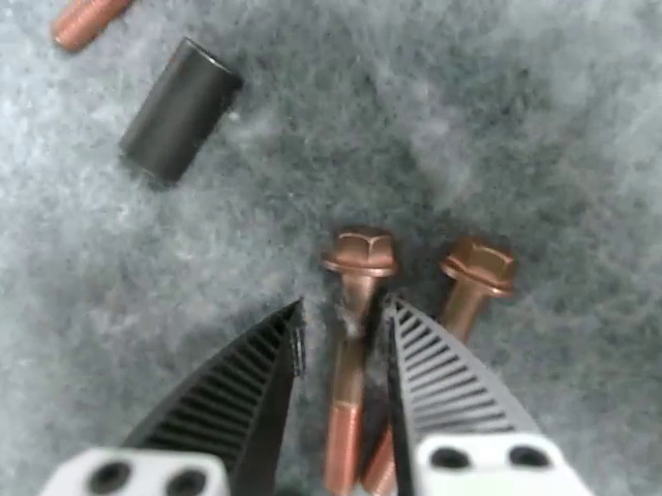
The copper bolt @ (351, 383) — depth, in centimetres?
about 12.2 cm
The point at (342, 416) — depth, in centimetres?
about 12.3 cm
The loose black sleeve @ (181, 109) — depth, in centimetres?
about 11.8 cm
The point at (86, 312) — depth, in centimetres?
about 14.5 cm
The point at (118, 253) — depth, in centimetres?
about 14.1 cm
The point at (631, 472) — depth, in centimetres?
about 11.5 cm
